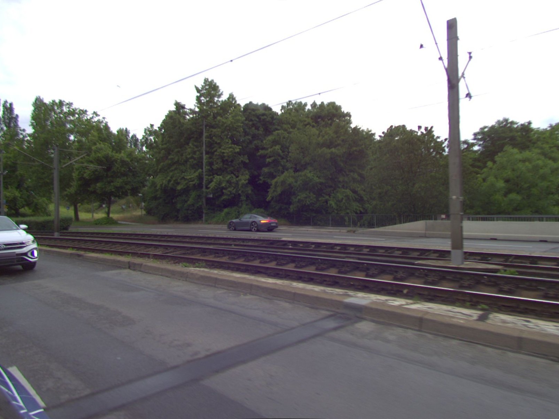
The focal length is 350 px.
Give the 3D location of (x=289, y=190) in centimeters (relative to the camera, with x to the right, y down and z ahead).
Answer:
(92, -179, 3307)

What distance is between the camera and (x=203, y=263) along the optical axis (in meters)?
10.1

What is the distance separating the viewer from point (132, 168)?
43.9 metres

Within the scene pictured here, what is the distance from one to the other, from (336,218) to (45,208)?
6381 cm

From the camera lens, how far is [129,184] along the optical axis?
4274 cm

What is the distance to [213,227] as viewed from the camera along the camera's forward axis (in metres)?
32.2

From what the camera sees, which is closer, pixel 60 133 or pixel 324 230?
pixel 324 230

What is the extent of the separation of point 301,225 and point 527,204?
56.2ft

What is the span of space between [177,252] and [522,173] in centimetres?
2106

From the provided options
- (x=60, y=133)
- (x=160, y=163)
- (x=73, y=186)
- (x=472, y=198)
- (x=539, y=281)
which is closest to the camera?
(x=539, y=281)

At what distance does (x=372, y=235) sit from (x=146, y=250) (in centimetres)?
1347

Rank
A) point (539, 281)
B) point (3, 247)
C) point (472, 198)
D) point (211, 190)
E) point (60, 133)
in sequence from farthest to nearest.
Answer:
point (60, 133) > point (211, 190) > point (472, 198) > point (3, 247) > point (539, 281)

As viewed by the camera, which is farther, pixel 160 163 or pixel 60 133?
pixel 60 133

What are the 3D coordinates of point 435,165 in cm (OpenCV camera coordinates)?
(1015, -277, 2246)

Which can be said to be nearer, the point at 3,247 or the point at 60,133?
the point at 3,247

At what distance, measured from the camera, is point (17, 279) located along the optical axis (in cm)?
828

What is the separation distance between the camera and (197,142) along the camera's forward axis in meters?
37.4

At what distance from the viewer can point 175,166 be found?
37.9 metres

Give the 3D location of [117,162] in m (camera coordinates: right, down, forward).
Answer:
(-19.19, -5.39, 41.65)

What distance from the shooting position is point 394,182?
28050 millimetres

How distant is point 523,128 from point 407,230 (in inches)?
667

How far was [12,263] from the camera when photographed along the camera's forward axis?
1009cm

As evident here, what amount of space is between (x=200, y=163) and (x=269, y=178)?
303 inches
